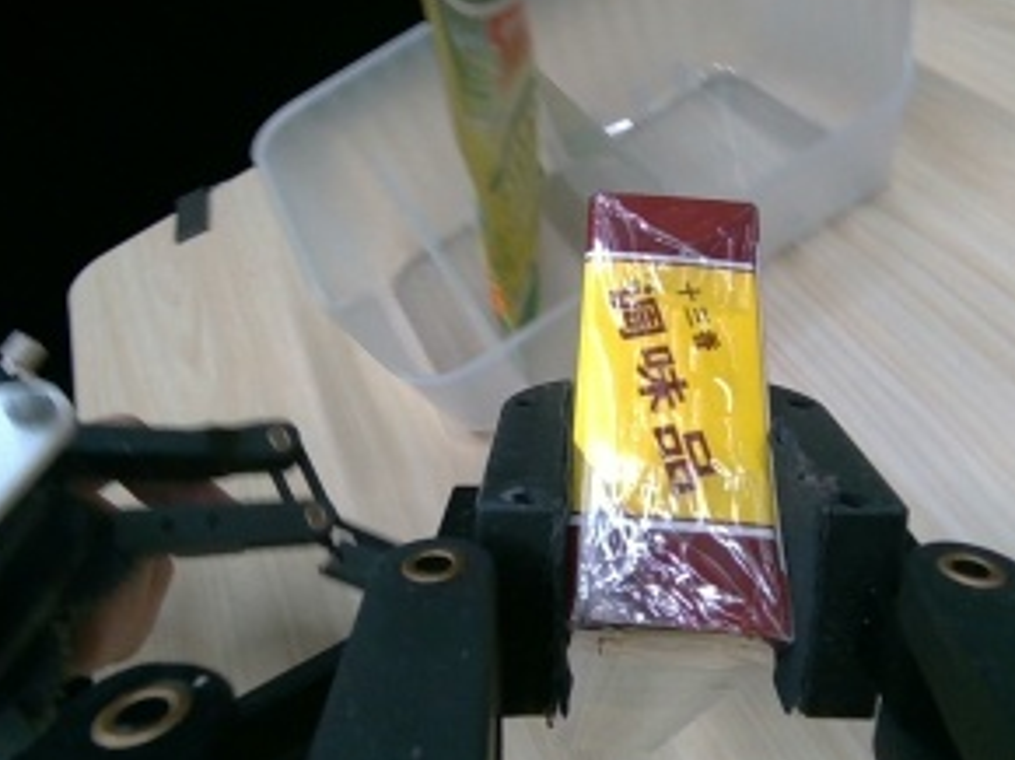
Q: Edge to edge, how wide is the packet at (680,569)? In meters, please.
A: 0.022 m
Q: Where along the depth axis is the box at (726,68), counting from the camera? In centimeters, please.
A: 39.1 cm
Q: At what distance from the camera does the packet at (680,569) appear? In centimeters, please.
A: 7.7 cm
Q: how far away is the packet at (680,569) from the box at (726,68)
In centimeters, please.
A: 36.8 cm
